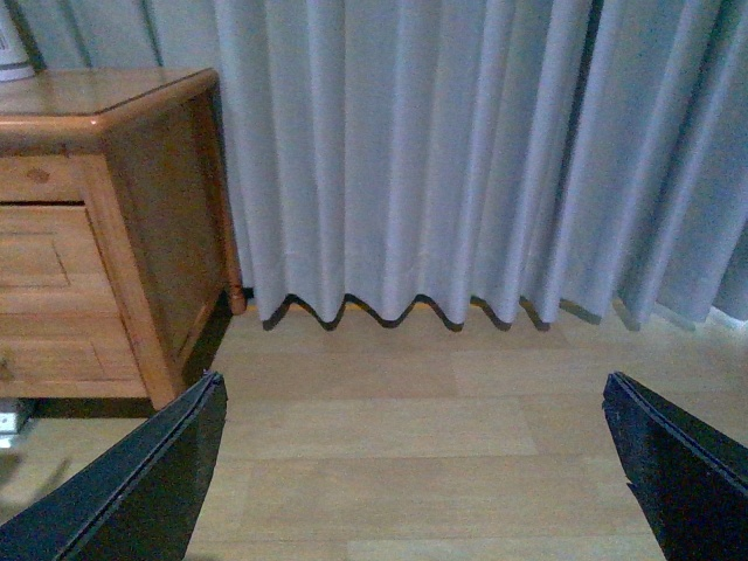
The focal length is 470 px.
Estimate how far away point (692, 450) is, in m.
0.076
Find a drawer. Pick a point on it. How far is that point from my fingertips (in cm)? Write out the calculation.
Where the fingertips would meet: at (410, 390), depth: about 10.0 cm
Drawer: at (29, 178), depth: about 49.7 cm
Ahead = object depth - fingertip depth = 49.7 - 10.0 = 39.7 cm
Right of the fingertips: about -38.0 cm
Down from the fingertips: about -13.9 cm
Distance = sqrt(ahead^2 + right^2 + down^2) = sqrt(39.7^2 + (-38.0)^2 + (-13.9)^2) = 56.7 cm
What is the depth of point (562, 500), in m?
0.673
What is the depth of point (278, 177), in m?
0.846
